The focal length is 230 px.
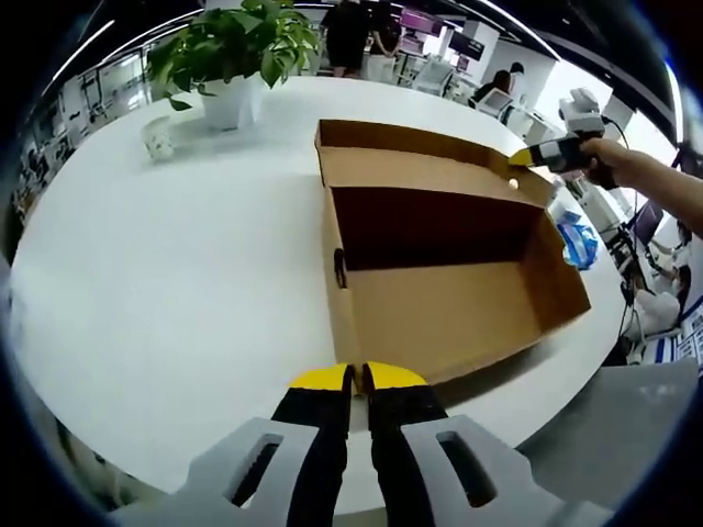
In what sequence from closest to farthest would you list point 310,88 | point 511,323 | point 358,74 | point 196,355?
point 196,355 < point 511,323 < point 310,88 < point 358,74

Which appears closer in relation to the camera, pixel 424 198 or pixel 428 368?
pixel 428 368

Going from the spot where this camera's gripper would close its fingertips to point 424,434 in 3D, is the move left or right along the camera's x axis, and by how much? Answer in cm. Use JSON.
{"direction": "right", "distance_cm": 2.3}

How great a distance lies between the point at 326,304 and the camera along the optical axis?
224 mm

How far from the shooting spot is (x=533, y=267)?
0.824 ft

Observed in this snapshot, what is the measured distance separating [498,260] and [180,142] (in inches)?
25.45

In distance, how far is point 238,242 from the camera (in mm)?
244

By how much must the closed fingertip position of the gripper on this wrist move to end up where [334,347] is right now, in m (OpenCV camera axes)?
(-0.021, 0.028, 0.077)

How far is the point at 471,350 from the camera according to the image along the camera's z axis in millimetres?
192

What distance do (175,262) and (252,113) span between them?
0.366 metres

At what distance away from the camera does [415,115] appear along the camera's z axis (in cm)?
58.5

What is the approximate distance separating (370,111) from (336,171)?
17.32 inches

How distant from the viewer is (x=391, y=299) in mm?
218

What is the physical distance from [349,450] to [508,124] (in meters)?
4.466

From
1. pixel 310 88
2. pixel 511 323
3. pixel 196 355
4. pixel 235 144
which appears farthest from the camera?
pixel 310 88

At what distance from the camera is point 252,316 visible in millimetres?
202

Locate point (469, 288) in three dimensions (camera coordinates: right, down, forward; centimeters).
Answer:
(12.1, 3.0, 23.6)

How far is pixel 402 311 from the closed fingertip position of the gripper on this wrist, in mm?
97

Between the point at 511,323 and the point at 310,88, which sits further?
the point at 310,88

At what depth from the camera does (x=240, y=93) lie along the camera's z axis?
320 millimetres

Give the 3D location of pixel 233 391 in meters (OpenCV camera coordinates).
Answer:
(-0.112, 0.115, 0.160)

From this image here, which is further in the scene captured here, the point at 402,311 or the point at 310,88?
the point at 310,88

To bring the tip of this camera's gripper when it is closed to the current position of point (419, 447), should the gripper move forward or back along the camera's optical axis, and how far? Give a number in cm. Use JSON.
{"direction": "back", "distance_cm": 7.4}

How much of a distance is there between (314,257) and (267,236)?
6.3 cm

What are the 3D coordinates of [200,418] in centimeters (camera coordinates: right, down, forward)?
(-14.4, 14.3, 13.6)

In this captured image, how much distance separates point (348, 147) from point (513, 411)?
0.397 m

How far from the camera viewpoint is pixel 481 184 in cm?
26.8
